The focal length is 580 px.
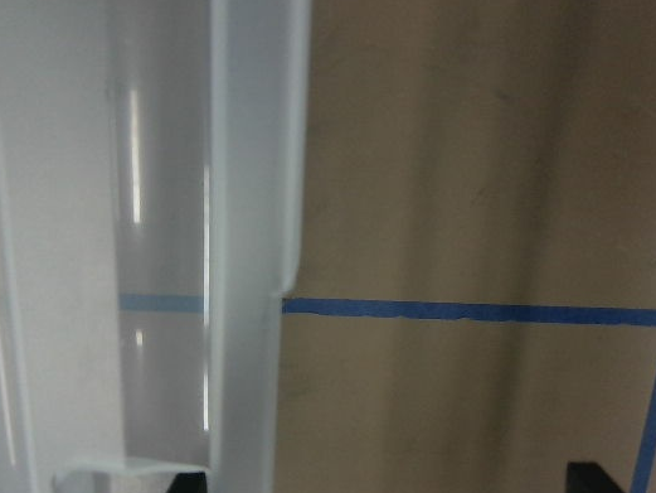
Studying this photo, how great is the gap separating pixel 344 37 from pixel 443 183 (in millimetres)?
87

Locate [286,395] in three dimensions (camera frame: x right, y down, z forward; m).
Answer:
(-0.024, 0.086, 0.337)

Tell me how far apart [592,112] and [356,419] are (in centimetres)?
20.9

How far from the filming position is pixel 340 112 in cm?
29.2

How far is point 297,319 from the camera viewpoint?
0.324 meters

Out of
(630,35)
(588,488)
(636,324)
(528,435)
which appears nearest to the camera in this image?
(588,488)

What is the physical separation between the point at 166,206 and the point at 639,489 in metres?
0.323

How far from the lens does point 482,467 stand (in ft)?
1.129

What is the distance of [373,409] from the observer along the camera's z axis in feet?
1.106

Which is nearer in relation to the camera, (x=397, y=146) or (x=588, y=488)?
(x=588, y=488)

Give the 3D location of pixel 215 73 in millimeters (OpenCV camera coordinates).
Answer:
(-54, -84, 288)

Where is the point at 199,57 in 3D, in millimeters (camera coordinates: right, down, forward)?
(-62, -91, 286)

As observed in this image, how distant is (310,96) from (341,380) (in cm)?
15.8

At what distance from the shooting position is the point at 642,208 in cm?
29.6

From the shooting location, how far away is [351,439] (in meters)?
0.343

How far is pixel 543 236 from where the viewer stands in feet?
0.995

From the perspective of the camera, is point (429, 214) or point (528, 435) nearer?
point (429, 214)

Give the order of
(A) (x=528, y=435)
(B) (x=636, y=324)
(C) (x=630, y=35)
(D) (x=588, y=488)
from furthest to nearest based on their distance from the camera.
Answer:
(A) (x=528, y=435) > (B) (x=636, y=324) > (C) (x=630, y=35) > (D) (x=588, y=488)

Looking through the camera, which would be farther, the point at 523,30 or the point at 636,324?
the point at 636,324

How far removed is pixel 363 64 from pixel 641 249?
0.174m

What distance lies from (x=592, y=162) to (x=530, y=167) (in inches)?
1.22

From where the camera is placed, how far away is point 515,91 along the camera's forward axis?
284mm

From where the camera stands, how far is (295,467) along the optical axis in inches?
13.80
